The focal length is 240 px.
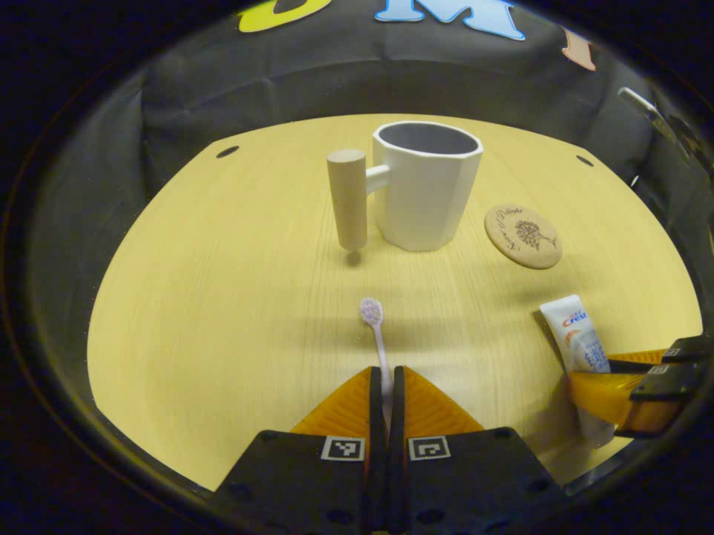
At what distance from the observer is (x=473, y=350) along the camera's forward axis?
0.484 ft

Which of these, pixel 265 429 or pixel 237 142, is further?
pixel 237 142

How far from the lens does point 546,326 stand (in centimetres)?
14.5

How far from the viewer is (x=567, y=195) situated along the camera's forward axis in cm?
23.5

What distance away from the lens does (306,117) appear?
1.690ft

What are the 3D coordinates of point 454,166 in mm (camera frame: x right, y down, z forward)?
(60, -74, 127)

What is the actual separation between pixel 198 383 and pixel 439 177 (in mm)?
266

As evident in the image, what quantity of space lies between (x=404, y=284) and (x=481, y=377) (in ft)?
0.342

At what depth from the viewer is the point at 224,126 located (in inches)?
20.78

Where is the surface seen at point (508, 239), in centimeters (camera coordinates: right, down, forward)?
(14.7, -3.2, 19.5)

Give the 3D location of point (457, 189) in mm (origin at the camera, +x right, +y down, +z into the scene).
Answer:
(69, -63, 145)

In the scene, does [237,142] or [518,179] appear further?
[237,142]

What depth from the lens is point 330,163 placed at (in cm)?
12.3

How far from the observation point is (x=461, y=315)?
0.542 feet

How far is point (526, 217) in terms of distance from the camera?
0.684ft

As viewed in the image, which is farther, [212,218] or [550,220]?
[212,218]

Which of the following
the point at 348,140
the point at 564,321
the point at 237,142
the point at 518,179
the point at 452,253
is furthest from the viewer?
the point at 237,142

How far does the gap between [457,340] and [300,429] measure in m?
0.127

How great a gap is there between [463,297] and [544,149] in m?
0.484

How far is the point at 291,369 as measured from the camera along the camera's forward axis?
15.5cm

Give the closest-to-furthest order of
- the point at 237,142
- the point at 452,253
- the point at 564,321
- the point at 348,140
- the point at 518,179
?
the point at 564,321
the point at 452,253
the point at 518,179
the point at 348,140
the point at 237,142

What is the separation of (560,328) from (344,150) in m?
0.213

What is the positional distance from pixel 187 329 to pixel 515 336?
0.295m
